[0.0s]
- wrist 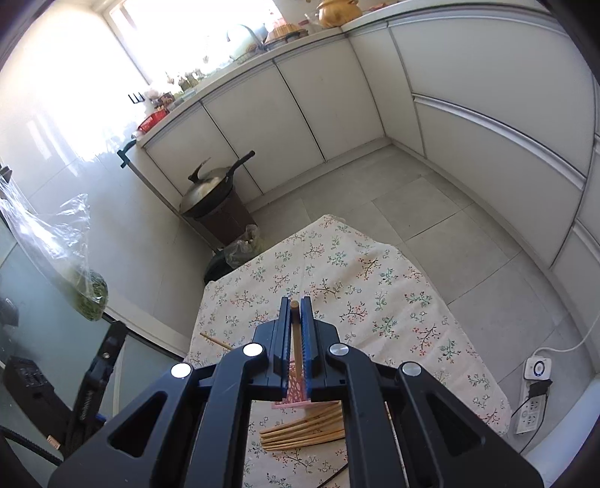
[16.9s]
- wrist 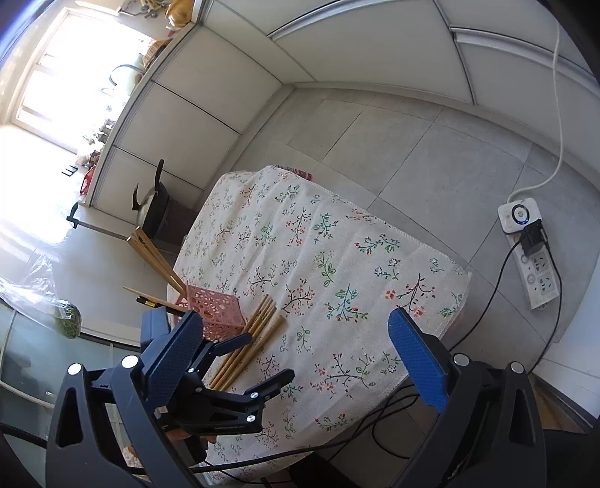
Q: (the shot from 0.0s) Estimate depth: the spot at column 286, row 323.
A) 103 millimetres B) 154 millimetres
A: A
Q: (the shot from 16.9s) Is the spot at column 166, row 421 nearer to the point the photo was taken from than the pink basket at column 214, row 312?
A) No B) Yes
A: B
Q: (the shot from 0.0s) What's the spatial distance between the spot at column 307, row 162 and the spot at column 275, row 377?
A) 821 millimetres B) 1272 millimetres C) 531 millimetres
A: B
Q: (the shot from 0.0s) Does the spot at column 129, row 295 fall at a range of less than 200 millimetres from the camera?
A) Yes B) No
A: B
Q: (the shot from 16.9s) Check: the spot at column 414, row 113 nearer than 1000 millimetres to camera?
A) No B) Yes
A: B
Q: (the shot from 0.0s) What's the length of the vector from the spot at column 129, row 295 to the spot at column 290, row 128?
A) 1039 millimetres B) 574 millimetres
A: A
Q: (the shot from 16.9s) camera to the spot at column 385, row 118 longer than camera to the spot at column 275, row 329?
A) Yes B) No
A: A
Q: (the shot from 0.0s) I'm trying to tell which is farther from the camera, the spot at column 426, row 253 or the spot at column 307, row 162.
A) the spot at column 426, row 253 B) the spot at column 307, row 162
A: B
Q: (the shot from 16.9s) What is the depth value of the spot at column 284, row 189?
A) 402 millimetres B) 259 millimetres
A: A
